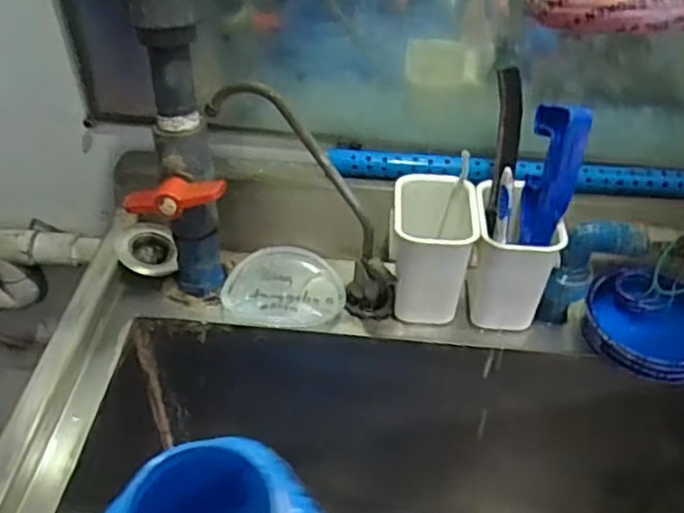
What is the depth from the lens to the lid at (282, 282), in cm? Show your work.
Edges: (224, 282), (346, 299)
Physical size across the line of sight ≈ 11.9 cm
Apparent size = √((346 − 224)² + (299 − 282)²) = 123 px
Focal length ≈ 700 px
Distance = focal length × physical size / apparent size = 700 × 11.9 / 123 = 67.7 cm
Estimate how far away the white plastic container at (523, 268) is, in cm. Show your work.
Edges: (491, 181), (476, 326)
Physical size across the line of sight ≈ 13.4 cm
Apparent size = √((491 − 476)² + (326 − 181)²) = 146 px
Distance = focal length × physical size / apparent size = 700 × 13.4 / 146 = 64.2 cm
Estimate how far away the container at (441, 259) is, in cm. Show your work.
Edges: (437, 175), (431, 324)
Physical size across the line of sight ≈ 13.7 cm
Apparent size = √((437 − 431)² + (324 − 175)²) = 149 px
Distance = focal length × physical size / apparent size = 700 × 13.7 / 149 = 64.4 cm
